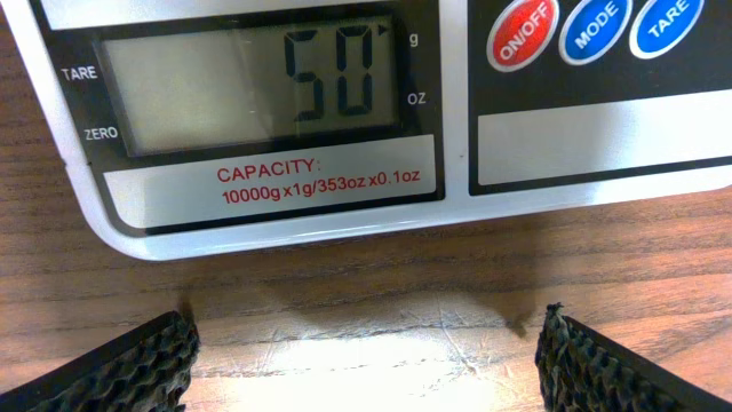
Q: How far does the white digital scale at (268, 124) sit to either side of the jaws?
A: Left: 0.7 inches.
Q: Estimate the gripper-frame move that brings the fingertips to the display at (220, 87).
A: Left: 1.0 inches, up: 2.4 inches, forward: 0.0 inches.
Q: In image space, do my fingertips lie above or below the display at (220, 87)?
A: Below.
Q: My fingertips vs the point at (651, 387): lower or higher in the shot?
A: Higher.
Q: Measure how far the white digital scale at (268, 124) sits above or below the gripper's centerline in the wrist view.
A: Up: 2.2 inches.
